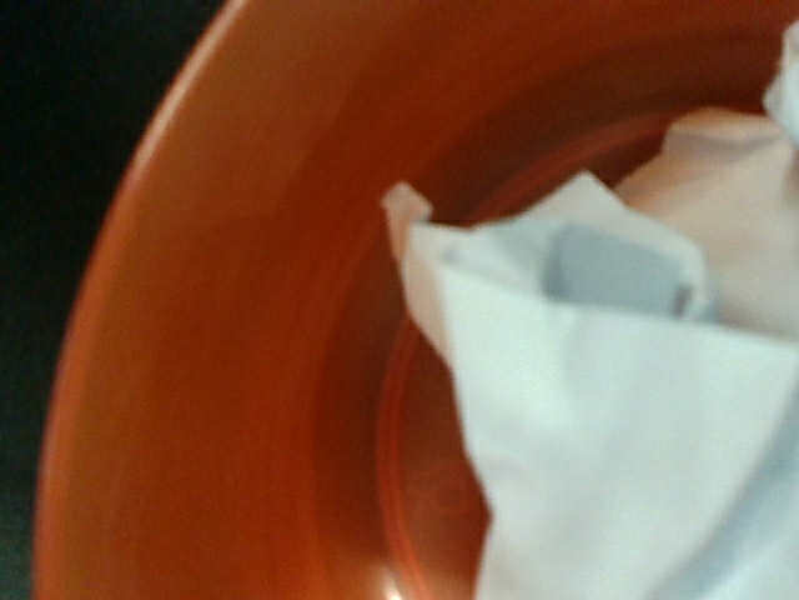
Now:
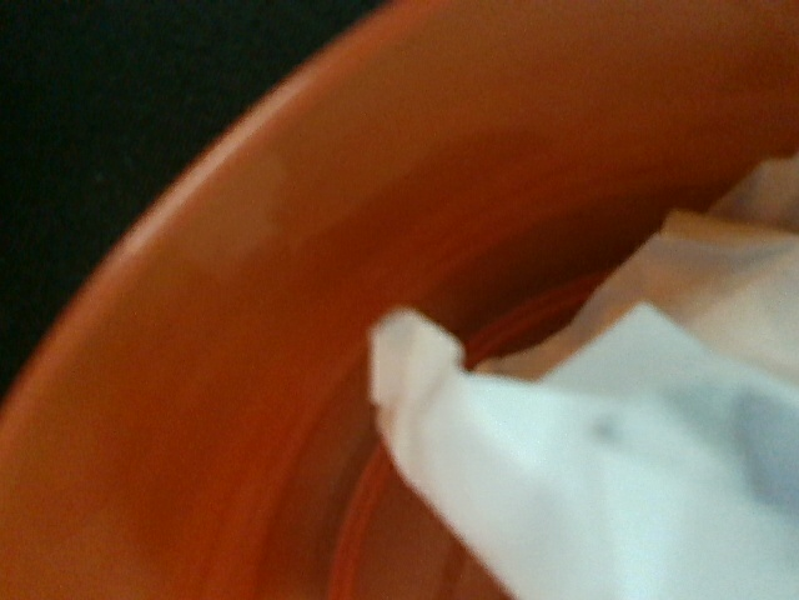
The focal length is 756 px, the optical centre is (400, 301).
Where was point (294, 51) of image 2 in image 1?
out of view
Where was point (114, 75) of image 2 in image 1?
out of view
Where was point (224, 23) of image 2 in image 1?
out of view
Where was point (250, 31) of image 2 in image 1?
out of view
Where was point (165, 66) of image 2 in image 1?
out of view
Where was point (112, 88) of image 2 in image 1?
out of view
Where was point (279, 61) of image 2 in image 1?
out of view
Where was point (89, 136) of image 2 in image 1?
out of view
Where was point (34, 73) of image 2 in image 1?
out of view
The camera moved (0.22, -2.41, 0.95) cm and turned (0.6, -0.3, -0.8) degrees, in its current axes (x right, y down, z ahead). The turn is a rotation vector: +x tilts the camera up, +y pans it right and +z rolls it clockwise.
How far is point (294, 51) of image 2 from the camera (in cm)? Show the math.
In image 1: out of view, so can't triangulate
Depth ~ 8.4 cm
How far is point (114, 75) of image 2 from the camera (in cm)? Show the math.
In image 1: out of view, so can't triangulate
Depth ~ 8.5 cm
